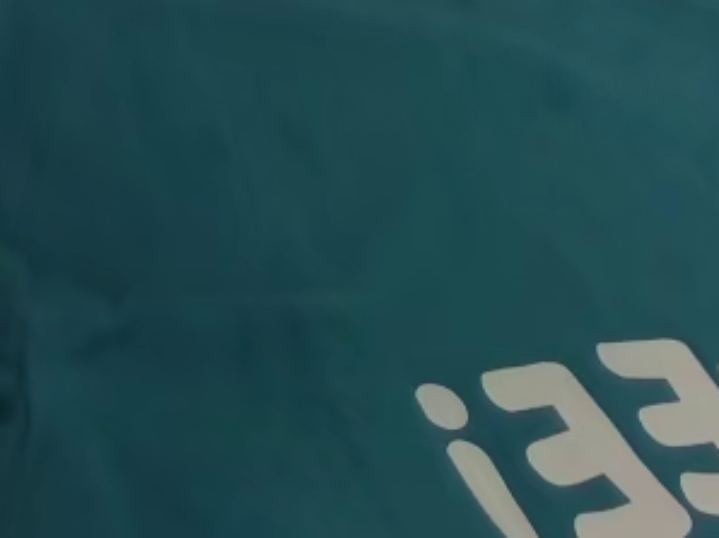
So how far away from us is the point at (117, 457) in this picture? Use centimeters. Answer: ~27.6 centimeters.
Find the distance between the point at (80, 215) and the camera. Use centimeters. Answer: ~32.4 centimeters.
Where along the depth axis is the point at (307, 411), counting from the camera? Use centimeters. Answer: ~31.3 centimeters.
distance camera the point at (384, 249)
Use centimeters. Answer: ~36.6 centimeters.
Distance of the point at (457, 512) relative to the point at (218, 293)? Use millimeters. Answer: ~71 millimeters.
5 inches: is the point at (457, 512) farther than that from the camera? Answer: Yes.
